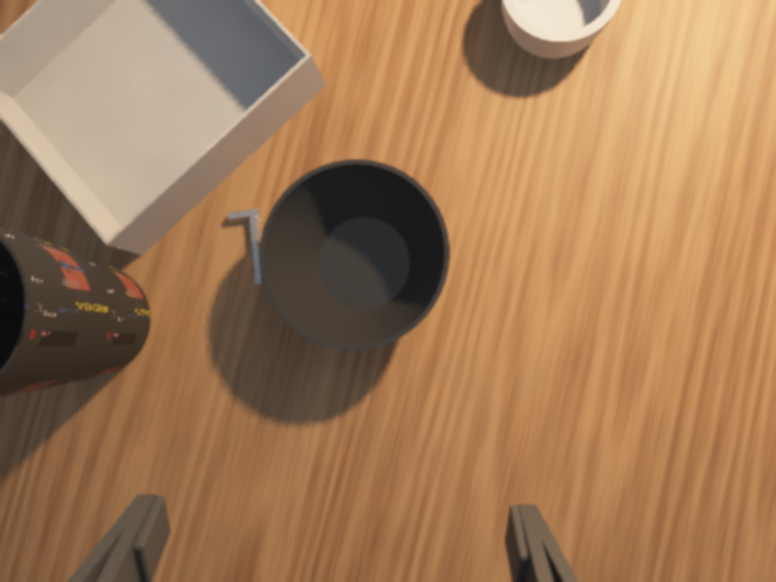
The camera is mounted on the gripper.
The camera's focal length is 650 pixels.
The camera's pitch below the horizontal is 82°.
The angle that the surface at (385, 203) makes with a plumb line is 36°.
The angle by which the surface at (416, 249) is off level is 51°.
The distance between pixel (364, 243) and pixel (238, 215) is 3.0 inches.
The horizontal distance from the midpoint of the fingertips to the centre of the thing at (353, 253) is 3.6 inches.
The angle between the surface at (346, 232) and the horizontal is 1°.
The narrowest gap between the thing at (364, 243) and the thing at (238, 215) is 0.9 inches.
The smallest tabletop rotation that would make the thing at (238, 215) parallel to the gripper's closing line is 83°.
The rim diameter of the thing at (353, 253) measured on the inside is 3.7 inches.
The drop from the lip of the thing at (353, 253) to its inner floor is 1.5 inches.
